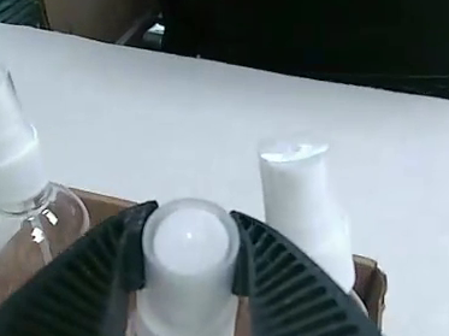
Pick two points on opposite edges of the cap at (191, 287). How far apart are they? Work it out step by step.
Physical span ≈ 2.0 cm
Edges: (145, 283), (230, 291)
Span in pixels = √((230 − 145)² + (291 − 283)²) = 85 px
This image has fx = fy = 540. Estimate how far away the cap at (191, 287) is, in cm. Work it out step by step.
Distance = focal length × physical span / span in pixels = 540 × 2.0 / 85 = 12.7 cm
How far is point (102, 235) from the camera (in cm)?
12.2
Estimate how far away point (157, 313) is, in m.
0.130
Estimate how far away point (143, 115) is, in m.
0.401
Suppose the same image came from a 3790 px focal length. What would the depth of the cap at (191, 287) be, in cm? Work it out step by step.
Distance = focal length × physical span / span in pixels = 3790 × 2.0 / 85 = 89.2 cm
